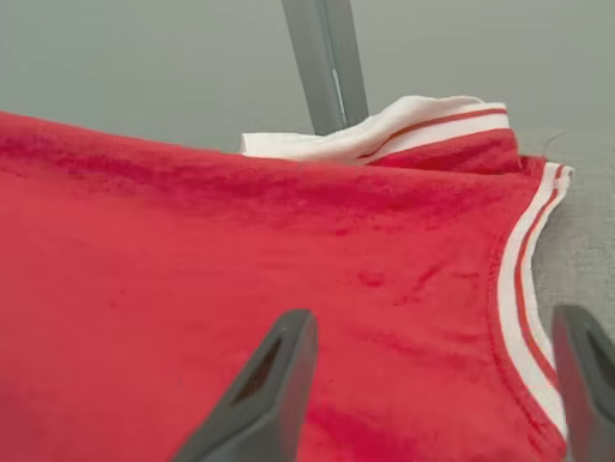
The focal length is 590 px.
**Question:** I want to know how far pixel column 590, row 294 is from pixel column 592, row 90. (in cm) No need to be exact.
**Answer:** around 43 centimeters

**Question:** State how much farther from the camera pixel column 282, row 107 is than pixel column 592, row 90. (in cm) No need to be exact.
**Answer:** around 11 centimeters

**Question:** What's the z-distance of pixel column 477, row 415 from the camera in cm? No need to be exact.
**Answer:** around 18 centimeters

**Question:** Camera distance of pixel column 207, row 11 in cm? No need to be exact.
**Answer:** around 65 centimeters

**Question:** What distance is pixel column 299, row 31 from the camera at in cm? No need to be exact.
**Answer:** around 63 centimeters

